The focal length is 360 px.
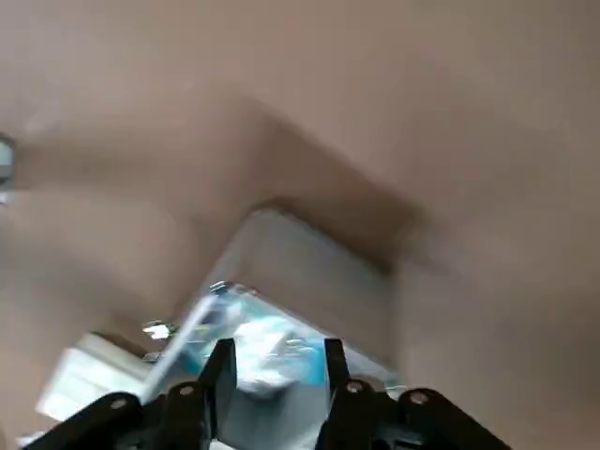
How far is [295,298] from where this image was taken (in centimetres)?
26.1

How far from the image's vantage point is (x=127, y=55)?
289mm

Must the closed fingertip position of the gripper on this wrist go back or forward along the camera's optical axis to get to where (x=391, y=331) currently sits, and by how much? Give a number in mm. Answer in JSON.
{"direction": "forward", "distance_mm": 140}

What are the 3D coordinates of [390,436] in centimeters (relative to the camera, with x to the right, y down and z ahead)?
(2.4, 5.6, 9.7)

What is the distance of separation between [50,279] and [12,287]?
7.1cm

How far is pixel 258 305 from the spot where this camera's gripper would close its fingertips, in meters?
0.093

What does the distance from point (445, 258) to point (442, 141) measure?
117 millimetres

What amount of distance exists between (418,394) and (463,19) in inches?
9.53

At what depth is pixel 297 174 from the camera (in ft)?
1.055

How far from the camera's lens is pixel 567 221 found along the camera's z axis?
0.995ft

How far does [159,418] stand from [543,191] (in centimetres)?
31.7

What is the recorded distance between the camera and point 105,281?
44.5 centimetres

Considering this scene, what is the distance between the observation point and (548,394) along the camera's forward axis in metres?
0.422

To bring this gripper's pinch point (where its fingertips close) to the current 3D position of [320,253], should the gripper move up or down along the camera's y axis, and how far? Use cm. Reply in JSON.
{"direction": "up", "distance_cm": 3.1}

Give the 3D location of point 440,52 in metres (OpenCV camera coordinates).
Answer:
(0.097, -0.121, 0.252)

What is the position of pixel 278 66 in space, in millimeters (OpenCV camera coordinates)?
(-17, -122, 274)

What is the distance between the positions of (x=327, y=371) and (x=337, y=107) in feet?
0.707

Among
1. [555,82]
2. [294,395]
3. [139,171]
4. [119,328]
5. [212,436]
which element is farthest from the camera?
[119,328]

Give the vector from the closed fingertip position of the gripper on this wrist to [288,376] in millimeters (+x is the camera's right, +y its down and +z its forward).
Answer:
(-6, 108, 238)

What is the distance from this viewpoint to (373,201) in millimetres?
323

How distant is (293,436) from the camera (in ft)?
1.213

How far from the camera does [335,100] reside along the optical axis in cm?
28.1

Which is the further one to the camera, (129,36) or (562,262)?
(562,262)

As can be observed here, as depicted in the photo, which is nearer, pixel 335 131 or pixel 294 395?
pixel 335 131

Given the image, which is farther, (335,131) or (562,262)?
(562,262)

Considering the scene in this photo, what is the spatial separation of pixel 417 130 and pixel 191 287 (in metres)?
0.298

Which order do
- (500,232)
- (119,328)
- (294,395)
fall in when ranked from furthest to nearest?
(119,328) > (294,395) > (500,232)
